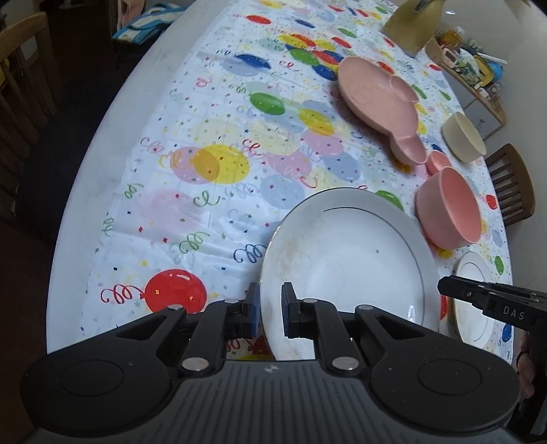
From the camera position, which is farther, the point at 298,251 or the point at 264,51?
the point at 264,51

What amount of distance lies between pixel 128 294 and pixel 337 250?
0.182 m

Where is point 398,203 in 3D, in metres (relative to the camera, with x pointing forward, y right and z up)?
(0.300, 0.164, 0.031)

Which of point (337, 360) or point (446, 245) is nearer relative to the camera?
point (337, 360)

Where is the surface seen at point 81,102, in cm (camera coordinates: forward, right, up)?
(54.1, -56.6, 37.6)

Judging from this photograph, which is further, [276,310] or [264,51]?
[264,51]

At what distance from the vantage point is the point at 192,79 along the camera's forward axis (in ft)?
0.881

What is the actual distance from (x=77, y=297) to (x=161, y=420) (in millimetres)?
182

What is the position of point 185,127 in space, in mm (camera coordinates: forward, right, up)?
(242, -88, 105)

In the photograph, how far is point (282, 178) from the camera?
0.257 m

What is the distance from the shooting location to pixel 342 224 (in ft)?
0.753

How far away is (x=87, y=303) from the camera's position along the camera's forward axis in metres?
0.160

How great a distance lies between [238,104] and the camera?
0.900 ft

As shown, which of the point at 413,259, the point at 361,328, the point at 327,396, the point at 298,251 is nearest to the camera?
the point at 327,396

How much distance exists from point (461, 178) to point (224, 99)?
1.135 ft

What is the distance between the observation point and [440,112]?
0.482m

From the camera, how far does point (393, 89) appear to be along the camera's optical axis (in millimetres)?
398

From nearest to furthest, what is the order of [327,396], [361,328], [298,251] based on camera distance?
[327,396], [361,328], [298,251]

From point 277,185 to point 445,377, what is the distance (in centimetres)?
22.5

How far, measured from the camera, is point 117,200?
0.196 metres

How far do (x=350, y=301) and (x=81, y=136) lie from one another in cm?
70.1

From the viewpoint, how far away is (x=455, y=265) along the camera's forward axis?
30.6cm
